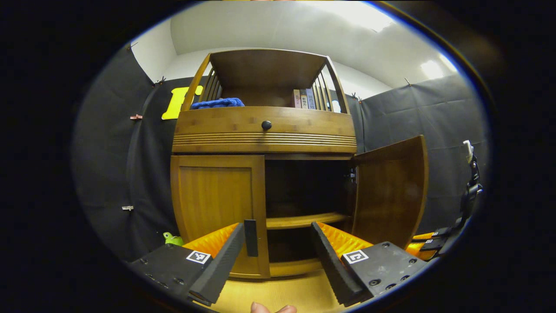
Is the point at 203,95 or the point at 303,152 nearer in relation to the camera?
the point at 303,152

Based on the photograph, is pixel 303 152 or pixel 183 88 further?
pixel 183 88

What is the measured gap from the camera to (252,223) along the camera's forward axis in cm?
33.0

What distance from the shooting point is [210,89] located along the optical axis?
586 mm

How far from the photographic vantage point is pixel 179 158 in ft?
1.10

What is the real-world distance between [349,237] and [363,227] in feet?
1.11

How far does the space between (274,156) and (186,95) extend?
1.323 feet

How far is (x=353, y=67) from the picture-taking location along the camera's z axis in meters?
1.33

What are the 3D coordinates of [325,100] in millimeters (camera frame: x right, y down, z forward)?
(244, -341, 625)

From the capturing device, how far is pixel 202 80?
31.69 inches

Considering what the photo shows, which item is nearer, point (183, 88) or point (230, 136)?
point (230, 136)

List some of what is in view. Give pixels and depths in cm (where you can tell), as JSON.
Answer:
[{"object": "small green toy", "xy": [173, 238]}, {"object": "cabinet", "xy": [265, 130], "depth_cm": 37.5}]

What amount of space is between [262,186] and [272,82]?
0.74 metres

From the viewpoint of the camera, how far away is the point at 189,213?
1.078 feet

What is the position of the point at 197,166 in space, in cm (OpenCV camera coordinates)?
(-22.1, 2.3, 34.2)

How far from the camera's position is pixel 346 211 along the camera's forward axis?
0.41 m

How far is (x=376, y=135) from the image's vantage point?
1.00m

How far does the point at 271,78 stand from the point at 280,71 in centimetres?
8.6
